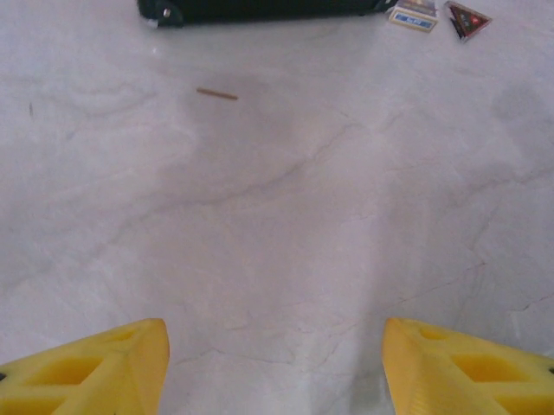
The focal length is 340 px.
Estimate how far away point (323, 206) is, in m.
0.311
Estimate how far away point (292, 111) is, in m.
0.344
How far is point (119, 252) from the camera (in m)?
0.261
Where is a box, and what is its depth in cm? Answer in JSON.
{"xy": [412, 13], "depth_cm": 41.8}
